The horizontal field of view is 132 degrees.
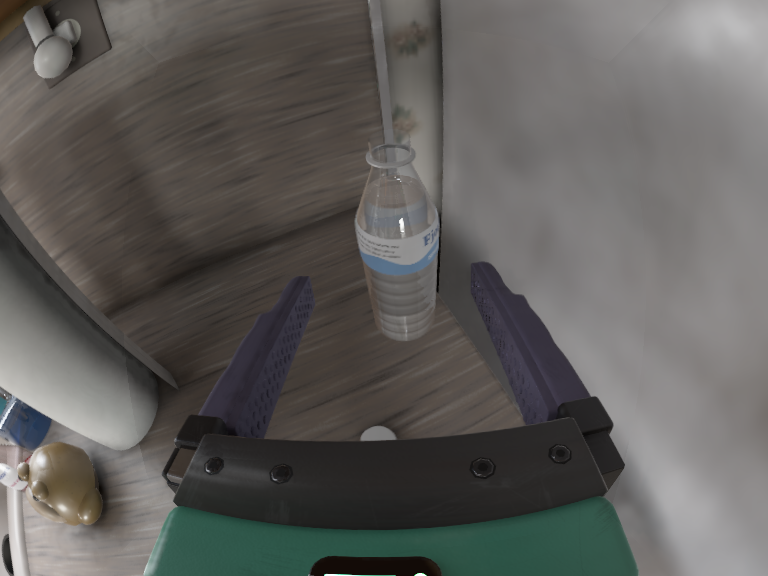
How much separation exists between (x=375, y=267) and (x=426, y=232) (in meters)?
0.048

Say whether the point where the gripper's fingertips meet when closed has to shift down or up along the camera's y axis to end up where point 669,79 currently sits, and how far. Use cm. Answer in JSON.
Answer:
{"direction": "up", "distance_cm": 12.2}

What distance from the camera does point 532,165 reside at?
0.930 feet

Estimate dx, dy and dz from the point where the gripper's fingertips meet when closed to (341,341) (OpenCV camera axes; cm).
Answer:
(-4.7, 5.6, 16.6)

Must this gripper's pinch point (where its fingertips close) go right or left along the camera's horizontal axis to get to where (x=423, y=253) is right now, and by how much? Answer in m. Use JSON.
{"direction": "right", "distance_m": 0.024}

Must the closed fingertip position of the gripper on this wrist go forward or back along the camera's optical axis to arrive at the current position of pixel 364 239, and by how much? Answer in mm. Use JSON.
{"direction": "forward", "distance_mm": 63}

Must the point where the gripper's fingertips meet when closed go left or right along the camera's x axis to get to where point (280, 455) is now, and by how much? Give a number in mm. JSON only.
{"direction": "left", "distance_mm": 24}

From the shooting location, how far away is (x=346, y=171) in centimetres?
42.3

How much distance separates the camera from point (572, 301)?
296mm

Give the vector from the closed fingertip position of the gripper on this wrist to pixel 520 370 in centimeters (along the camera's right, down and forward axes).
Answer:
(3.8, 2.8, -7.3)

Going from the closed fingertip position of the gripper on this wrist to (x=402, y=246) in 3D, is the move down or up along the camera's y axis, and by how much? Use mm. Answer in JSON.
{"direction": "up", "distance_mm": 26}

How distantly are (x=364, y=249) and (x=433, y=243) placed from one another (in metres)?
0.050

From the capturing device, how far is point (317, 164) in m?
0.398

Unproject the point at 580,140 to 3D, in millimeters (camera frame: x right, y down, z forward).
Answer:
(155, -116, 214)

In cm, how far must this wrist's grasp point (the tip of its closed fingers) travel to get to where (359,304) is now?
19.6

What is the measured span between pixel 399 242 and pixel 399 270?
0.027 metres

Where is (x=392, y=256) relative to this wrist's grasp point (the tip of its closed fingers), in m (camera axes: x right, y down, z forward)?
(0.002, -0.020, 0.062)

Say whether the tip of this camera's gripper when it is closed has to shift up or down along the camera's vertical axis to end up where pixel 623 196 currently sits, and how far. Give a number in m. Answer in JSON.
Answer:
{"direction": "up", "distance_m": 0.065}

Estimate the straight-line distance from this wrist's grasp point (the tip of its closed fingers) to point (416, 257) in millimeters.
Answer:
71

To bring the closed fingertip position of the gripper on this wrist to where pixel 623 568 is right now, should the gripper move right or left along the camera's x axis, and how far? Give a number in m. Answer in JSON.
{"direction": "right", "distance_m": 0.032}
